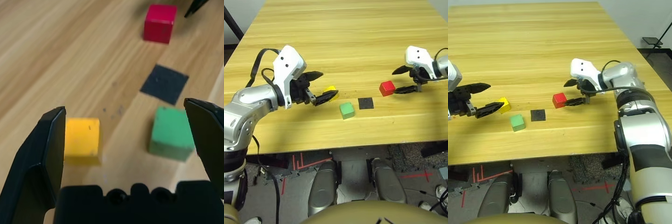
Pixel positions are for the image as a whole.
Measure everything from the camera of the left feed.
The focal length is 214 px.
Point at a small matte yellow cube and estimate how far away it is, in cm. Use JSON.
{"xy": [82, 137], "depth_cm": 21.4}
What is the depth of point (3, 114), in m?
0.285
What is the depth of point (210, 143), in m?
0.099
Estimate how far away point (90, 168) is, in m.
0.234
